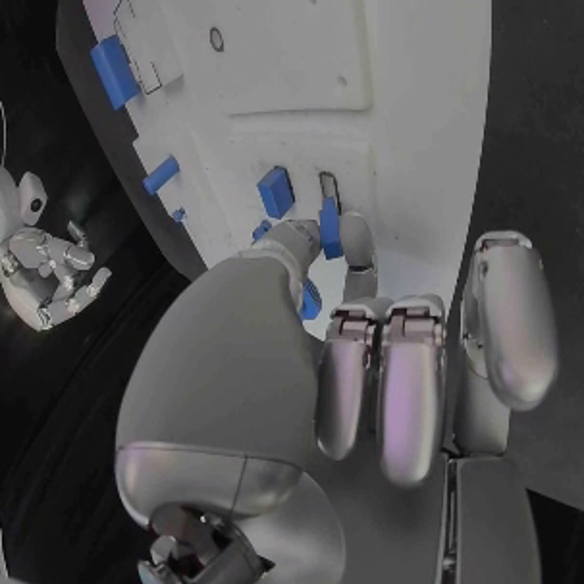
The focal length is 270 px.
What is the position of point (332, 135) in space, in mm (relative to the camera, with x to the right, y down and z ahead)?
(20, -64, 122)

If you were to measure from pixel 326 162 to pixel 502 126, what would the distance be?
0.282 ft

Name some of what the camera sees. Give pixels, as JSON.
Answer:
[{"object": "small blue peg", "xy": [334, 226]}]

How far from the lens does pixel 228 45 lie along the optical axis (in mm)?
115

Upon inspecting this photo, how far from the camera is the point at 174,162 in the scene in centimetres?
23.0

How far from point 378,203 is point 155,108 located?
241 millimetres

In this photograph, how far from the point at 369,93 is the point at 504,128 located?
0.059 meters

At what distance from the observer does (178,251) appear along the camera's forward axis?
21.69 inches

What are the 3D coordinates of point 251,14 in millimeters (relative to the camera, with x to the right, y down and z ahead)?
(-21, -106, 95)

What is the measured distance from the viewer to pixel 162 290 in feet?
4.040

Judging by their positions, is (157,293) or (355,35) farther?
(157,293)

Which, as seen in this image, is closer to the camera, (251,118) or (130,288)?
(251,118)

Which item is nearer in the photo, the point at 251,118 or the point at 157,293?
the point at 251,118

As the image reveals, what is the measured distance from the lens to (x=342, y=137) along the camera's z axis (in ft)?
0.391

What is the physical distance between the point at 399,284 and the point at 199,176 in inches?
7.79

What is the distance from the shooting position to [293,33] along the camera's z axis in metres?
0.091

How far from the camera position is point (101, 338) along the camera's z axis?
1.153 metres

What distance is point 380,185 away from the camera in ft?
0.409
